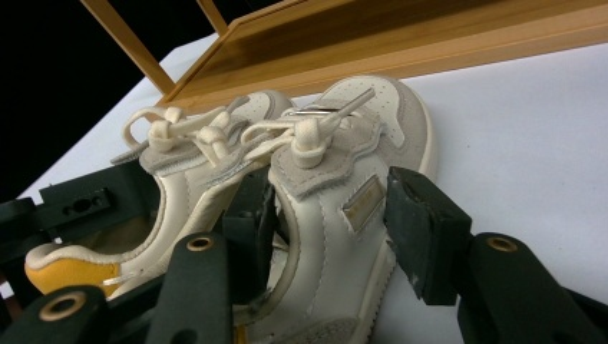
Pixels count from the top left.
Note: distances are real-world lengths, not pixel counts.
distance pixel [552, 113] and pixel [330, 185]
about 120 mm
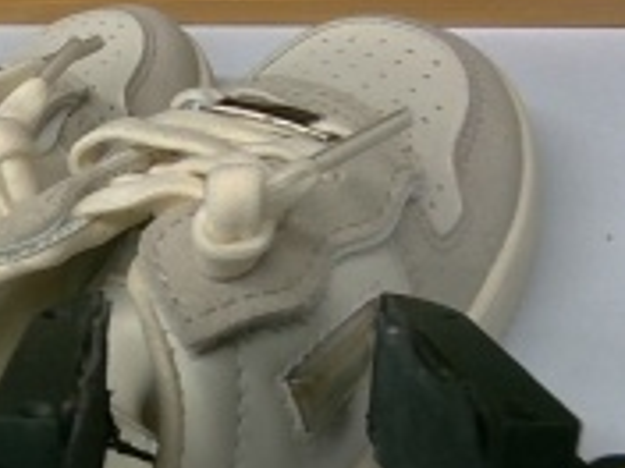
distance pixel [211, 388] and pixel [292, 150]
about 51 mm
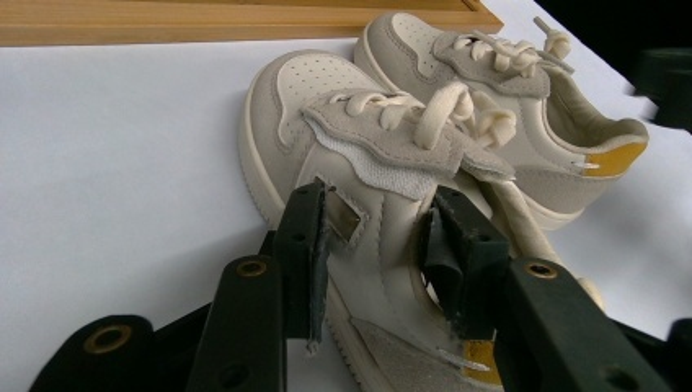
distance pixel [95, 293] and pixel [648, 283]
about 291 mm
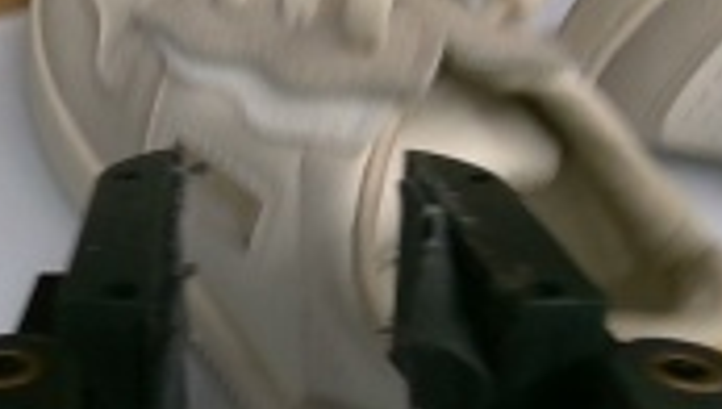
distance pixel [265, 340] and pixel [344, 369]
about 21 mm
